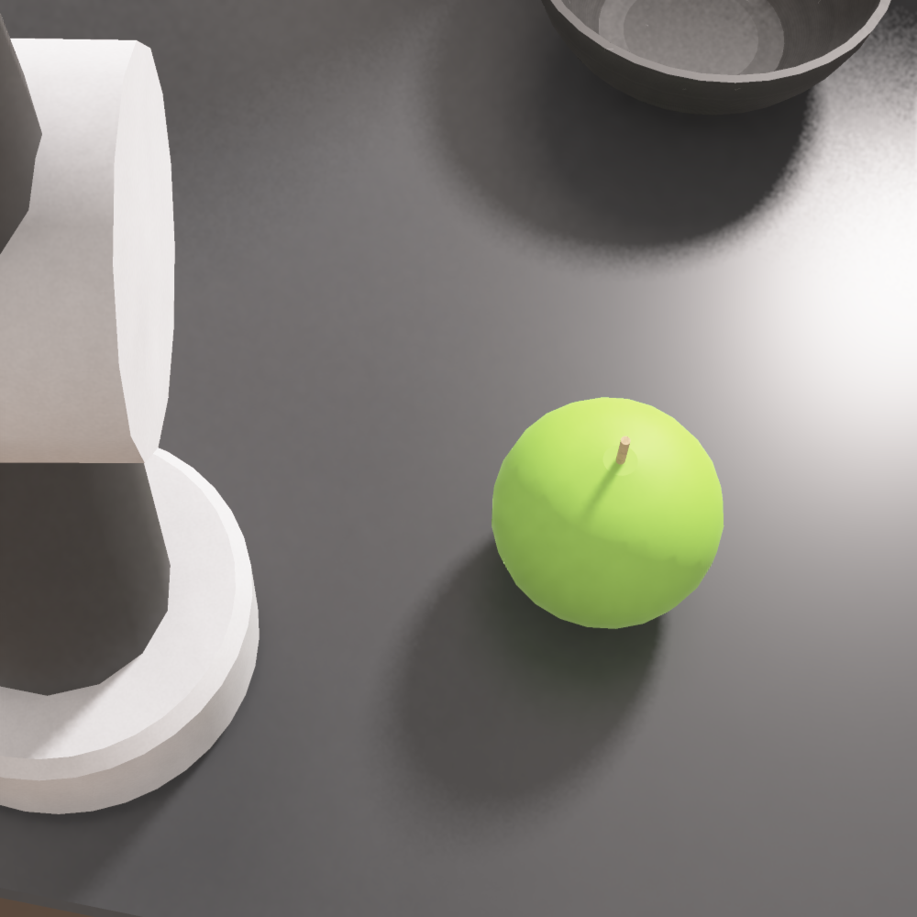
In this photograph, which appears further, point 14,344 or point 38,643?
point 38,643

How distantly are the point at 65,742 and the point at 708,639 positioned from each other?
0.177m

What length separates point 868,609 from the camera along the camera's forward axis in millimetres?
461

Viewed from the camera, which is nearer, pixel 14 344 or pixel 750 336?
pixel 14 344

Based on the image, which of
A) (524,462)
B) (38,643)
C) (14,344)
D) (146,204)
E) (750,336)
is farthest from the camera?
(750,336)

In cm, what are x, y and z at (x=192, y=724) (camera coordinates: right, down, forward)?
(-6.7, 6.7, 40.7)

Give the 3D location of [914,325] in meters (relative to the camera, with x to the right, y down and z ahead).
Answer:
(0.143, -0.042, 0.510)

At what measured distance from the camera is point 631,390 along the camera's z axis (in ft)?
1.621

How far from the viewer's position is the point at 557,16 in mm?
512

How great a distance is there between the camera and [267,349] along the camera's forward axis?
49.6 centimetres

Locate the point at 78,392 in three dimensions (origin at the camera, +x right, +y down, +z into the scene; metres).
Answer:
(-0.062, -0.011, 0.267)

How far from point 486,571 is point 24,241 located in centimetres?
23.0

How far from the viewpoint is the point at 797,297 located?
0.514m

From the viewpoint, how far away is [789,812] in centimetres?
43.1

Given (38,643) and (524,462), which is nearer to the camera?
(38,643)

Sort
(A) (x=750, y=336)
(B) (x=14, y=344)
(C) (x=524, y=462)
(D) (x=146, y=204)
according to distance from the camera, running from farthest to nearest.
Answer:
(A) (x=750, y=336) → (C) (x=524, y=462) → (D) (x=146, y=204) → (B) (x=14, y=344)

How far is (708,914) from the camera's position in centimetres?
41.7

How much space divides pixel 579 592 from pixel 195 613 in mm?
98

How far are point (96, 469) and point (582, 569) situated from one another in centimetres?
13.6

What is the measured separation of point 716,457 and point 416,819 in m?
0.142

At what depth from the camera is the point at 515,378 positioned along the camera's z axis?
495 millimetres

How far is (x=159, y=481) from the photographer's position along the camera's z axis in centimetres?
43.2

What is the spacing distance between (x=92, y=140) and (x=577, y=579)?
0.198 metres
